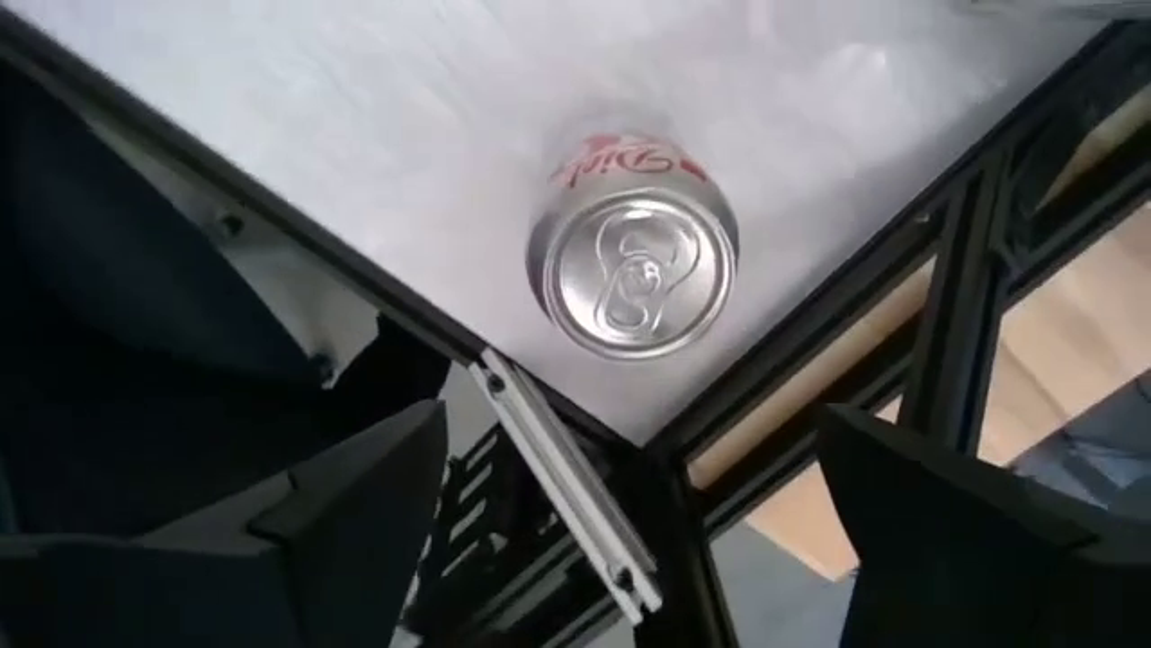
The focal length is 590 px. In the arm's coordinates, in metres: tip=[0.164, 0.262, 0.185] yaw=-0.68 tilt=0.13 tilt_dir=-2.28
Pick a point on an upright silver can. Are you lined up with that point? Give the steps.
Upright silver can: at (632, 270)
Going straight down, the gripper lands at: (619, 285)
Gap right in the image ≈ 0.004 m
Gap up in the image ≈ 0.005 m
Image right, in the arm's axes = (cos(yaw), sin(yaw)) = (cos(-0.68), sin(-0.68)) = (0.778, -0.629)
Image up, in the arm's axes = (-sin(yaw), cos(yaw)) = (0.629, 0.778)
Move = gap right * image right + gap up * image up = 0.004 * (0.778, -0.629) + 0.005 * (0.629, 0.778) = (0.006, 0.001) m
Goal = tip + move = (0.164, 0.262) + (0.006, 0.001) = (0.170, 0.263) m
Distance to move = sqrt(0.006^2 + 0.001^2) = 0.006 m
Lined up (within 0.02 m)? 0.006 < 0.02, so yes
